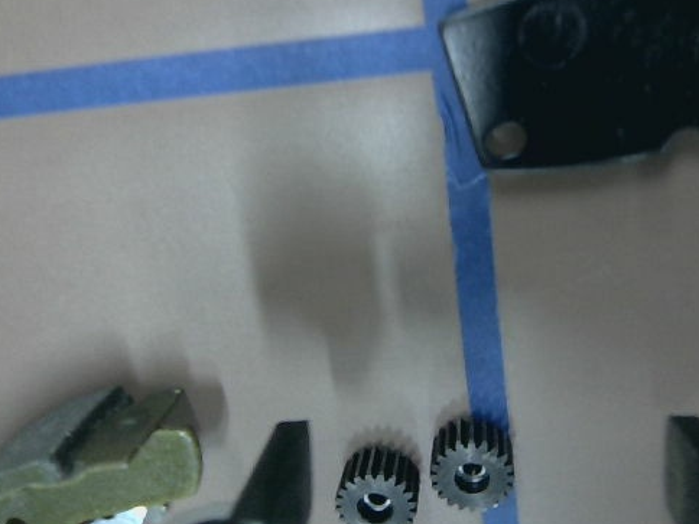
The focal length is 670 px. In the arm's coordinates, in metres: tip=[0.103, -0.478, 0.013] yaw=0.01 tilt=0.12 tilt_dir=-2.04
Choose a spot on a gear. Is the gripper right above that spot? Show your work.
Gear: pixel (472, 471)
Spot straight below the gripper: (483, 403)
Error right in the picture ≈ -0.003 m
Error up in the picture ≈ -0.017 m
Picture right, in the arm's axes = (cos(yaw), sin(yaw)) = (cos(0.01), sin(0.01)) = (1.000, 0.010)
Picture up, in the arm's axes = (-sin(yaw), cos(yaw)) = (-0.010, 1.000)
Move = error right · picture right + error up · picture up = -0.003 · (1.000, 0.010) + (-0.017) · (-0.010, 1.000) = (-0.003, -0.017) m
Target = tip + move = (0.103, -0.478) + (-0.003, -0.017) = (0.100, -0.495) m
Distance to move = √((-0.003)² + (-0.017)²) = 0.017 m
Lined up (within 0.02 m)? 0.017 < 0.02, so yes
